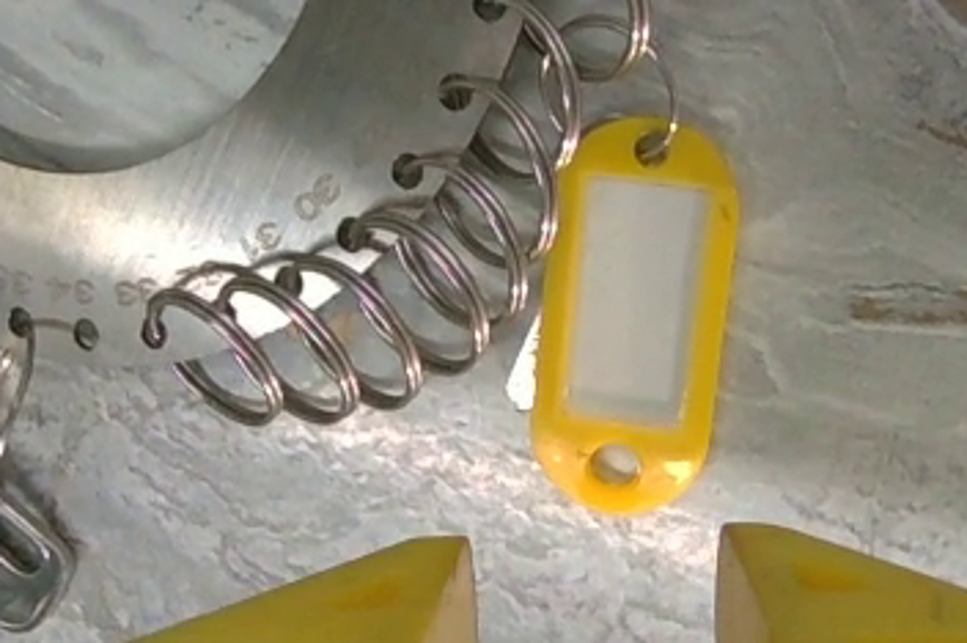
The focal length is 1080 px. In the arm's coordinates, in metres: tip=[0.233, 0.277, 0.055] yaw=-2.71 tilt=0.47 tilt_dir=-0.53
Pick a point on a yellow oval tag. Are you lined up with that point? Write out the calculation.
Yellow oval tag: pixel (635, 314)
Spot straight below the gripper: (682, 453)
Error right in the image ~ -0.005 m
Error up in the image ~ 0.017 m
Image right, in the arm's axes = (cos(yaw), sin(yaw)) = (cos(-2.71), sin(-2.71)) = (-0.908, -0.418)
Image up, in the arm's axes = (-sin(yaw), cos(yaw)) = (0.418, -0.908)
Move = error right * image right + error up * image up = -0.005 * (-0.908, -0.418) + 0.017 * (0.418, -0.908) = (0.012, -0.013) m
Goal = tip + move = (0.233, 0.277) + (0.012, -0.013) = (0.245, 0.264) m
Distance to move = sqrt(0.012**2 + (-0.013)**2) = 0.018 m
Lined up (within 0.02 m)? 0.018 < 0.02, so yes
